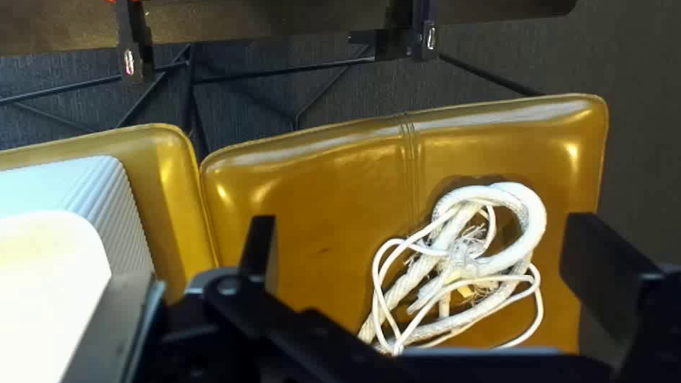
Q: distance camera the dark table at x=264, y=21
(in inches) Answer in a sentence.
A: The dark table at x=264, y=21 lies at roughly 18.8 inches from the camera.
Q: How far away does point x=67, y=65 sit from the point where this was shot? (in inches) Answer in a sentence.
A: From the lens, point x=67, y=65 is about 43.6 inches away.
Q: I'm wondering how far point x=365, y=315 is from the dark table at x=264, y=21. (in inches) Answer in a sentence.
A: Point x=365, y=315 lies at a distance from the dark table at x=264, y=21 of about 13.5 inches.
